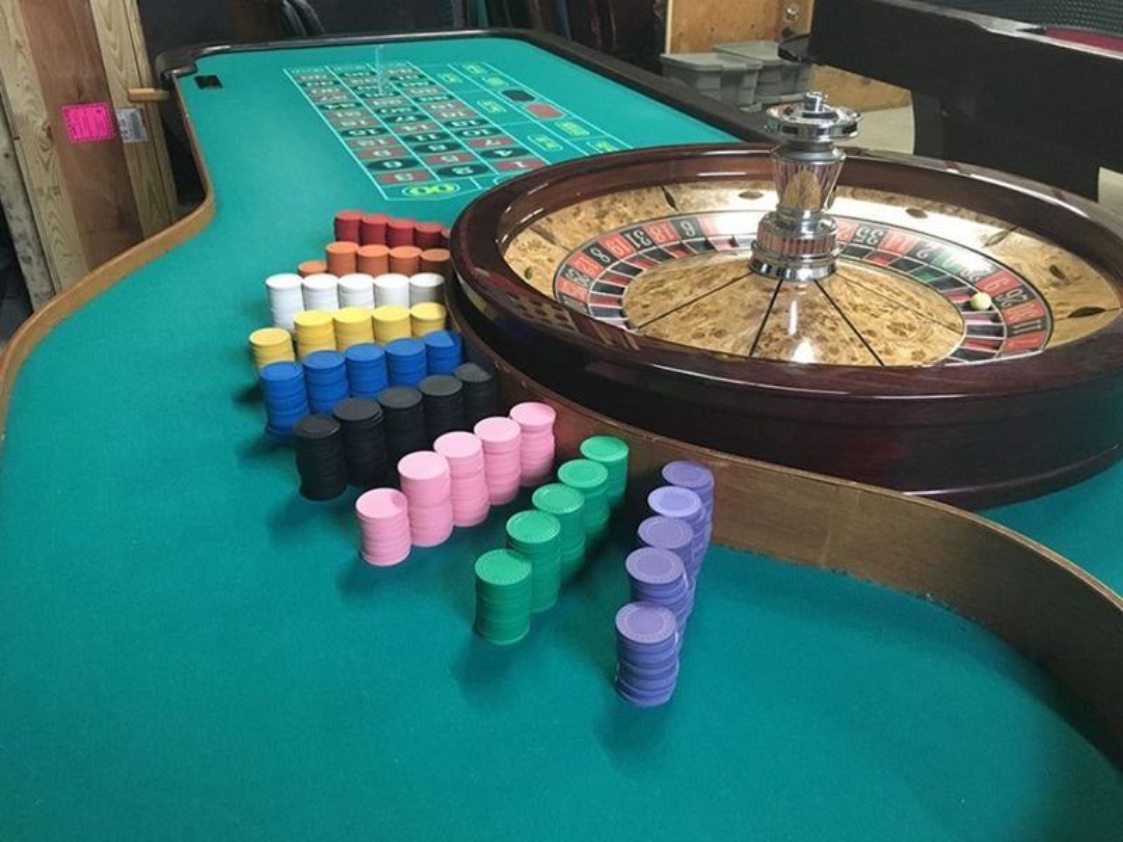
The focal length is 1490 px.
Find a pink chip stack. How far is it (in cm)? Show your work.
Pixel: (427, 497)
Endpoints: (421, 451), (434, 546)
Apparent size = √((434 − 421)² + (546 − 451)²) = 96 px
Real size ≈ 6.9 cm
Depth = focal length × real size ÷ apparent size = 1490 × 6.9 ÷ 96 = 107.1 cm
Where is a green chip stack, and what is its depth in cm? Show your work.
Pixel: (538, 553)
Endpoints: (528, 511), (549, 608)
Apparent size = √((549 − 528)² + (608 − 511)²) = 99 px
Real size ≈ 6.7 cm
Depth = focal length × real size ÷ apparent size = 1490 × 6.7 ÷ 99 = 100.8 cm
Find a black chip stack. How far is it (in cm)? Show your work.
Pixel: (362, 441)
Endpoints: (355, 397), (371, 487)
Apparent size = √((371 − 355)² + (487 − 397)²) = 91 px
Real size ≈ 6.9 cm
Depth = focal length × real size ÷ apparent size = 1490 × 6.9 ÷ 91 = 113.0 cm
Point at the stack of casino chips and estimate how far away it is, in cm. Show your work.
Pixel: (646, 654)
Endpoints: (645, 602), (647, 706)
Apparent size = √((647 − 645)² + (706 − 602)²) = 104 px
Real size ≈ 6.6 cm
Depth = focal length × real size ÷ apparent size = 1490 × 6.6 ÷ 104 = 94.6 cm
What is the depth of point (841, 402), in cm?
103.2
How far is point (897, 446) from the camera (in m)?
1.05
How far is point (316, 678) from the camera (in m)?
0.95
